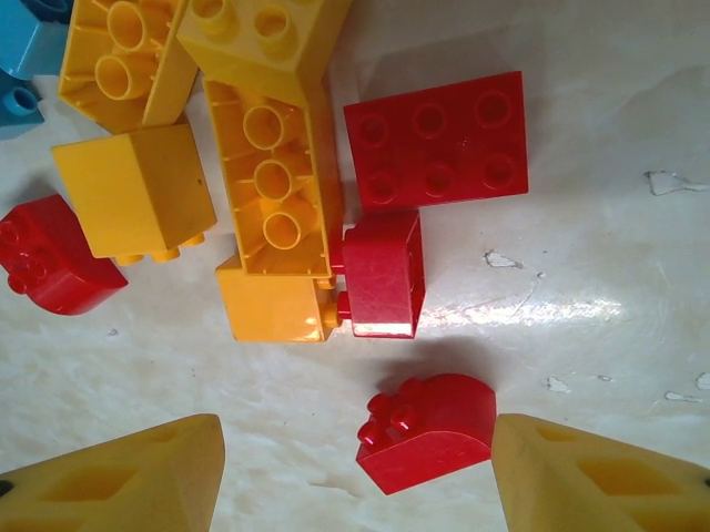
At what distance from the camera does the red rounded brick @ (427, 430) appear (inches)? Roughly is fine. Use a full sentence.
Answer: Seen from the camera, the red rounded brick @ (427, 430) lies at a depth of 6in.
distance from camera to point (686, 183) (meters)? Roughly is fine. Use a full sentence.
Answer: Point (686, 183) has a depth from the camera of 0.13m.
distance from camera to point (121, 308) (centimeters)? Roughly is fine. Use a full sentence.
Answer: From where the picture was taken, point (121, 308) is about 20cm away.
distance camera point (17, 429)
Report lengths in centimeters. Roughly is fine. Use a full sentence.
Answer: The depth of point (17, 429) is 26cm.
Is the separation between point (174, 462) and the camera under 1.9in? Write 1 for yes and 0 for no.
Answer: 0
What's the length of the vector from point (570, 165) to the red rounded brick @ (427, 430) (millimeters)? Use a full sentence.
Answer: Between point (570, 165) and the red rounded brick @ (427, 430), the distance is 96mm.
